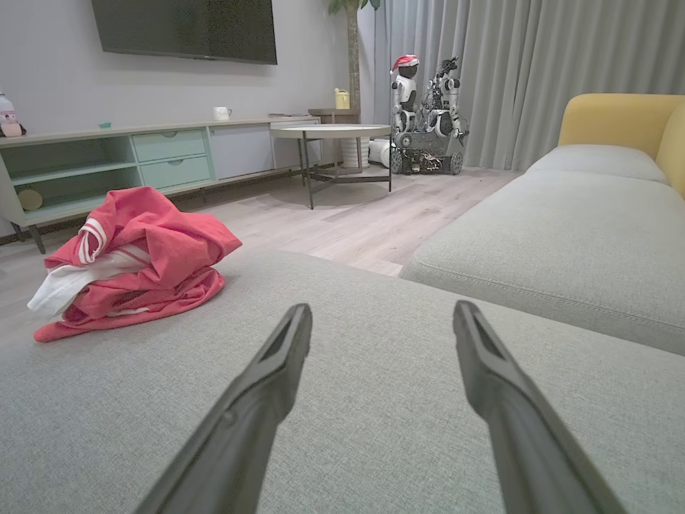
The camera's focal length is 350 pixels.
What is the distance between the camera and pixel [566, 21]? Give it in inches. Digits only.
110.9
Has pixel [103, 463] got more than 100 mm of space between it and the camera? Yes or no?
Yes
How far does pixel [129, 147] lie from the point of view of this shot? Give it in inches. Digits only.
77.0
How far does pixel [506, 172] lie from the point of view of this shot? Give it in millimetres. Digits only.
3305
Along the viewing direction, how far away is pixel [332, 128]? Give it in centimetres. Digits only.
233.5
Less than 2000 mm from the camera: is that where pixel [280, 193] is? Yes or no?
No
